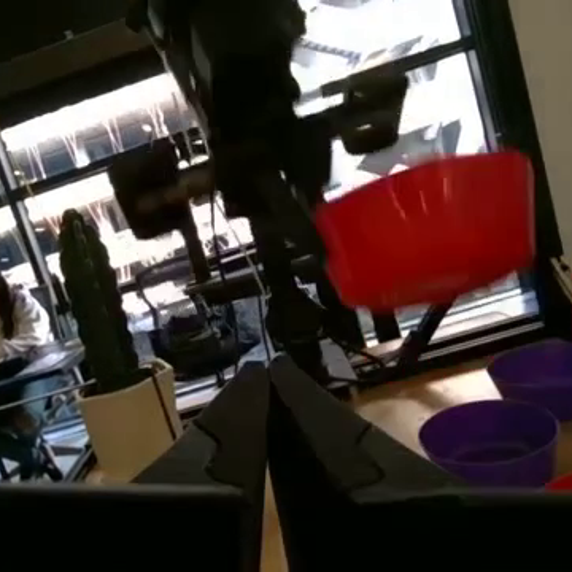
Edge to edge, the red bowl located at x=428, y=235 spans 0.07 m.
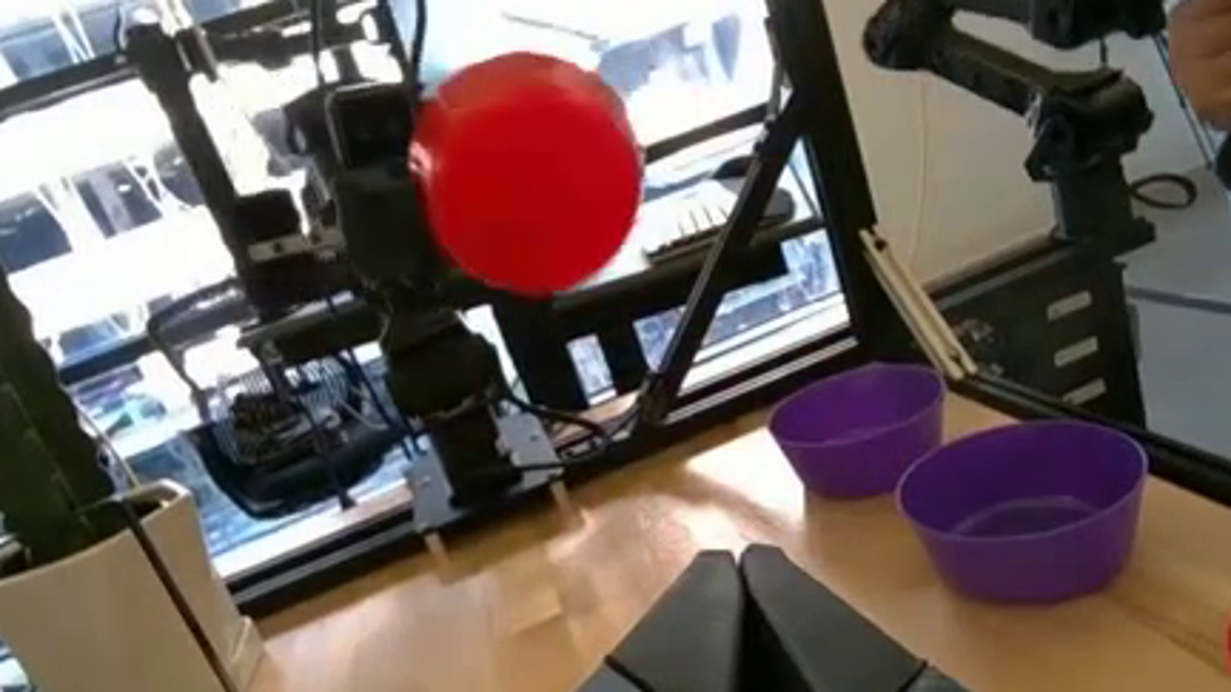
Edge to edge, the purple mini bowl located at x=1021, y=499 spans 0.11 m.
